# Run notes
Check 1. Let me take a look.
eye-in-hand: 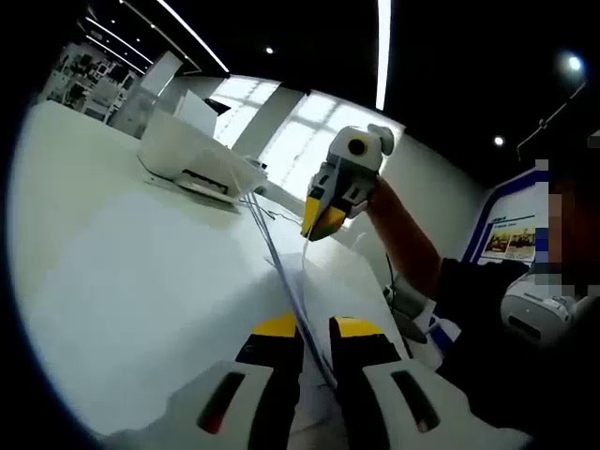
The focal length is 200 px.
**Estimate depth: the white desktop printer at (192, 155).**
Close to 384 mm.

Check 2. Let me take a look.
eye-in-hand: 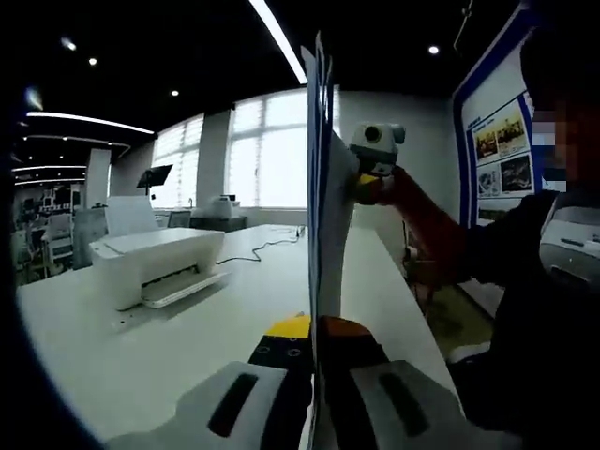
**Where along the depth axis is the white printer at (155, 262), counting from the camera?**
About 363 mm.

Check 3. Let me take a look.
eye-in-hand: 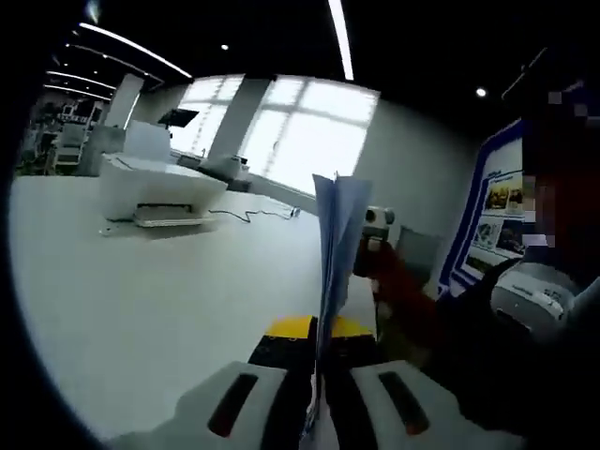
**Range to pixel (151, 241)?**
329 mm.

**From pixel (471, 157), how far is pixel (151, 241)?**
The distance is about 3145 mm.

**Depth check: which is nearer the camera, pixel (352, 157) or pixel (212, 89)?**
Pretty sure it's pixel (352, 157).

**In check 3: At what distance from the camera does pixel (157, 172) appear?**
Pixel (157, 172) sits about 351 mm away.

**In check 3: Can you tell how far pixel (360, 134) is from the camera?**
Estimated at 2383 mm.

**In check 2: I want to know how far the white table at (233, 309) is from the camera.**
Around 391 mm.

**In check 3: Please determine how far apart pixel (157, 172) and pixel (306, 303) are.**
Close to 459 mm.

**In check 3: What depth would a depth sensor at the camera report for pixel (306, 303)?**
It's roughly 384 mm from the lens.

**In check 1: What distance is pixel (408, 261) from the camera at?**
I'd estimate 362 mm.

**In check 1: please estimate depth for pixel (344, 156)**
It's 251 mm away.

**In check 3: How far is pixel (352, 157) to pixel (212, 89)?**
Looks like 3114 mm.

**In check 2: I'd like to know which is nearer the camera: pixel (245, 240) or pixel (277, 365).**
Looks like pixel (277, 365).

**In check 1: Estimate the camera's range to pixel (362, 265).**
1183 mm or so.

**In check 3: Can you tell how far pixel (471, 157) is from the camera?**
That's 1951 mm.

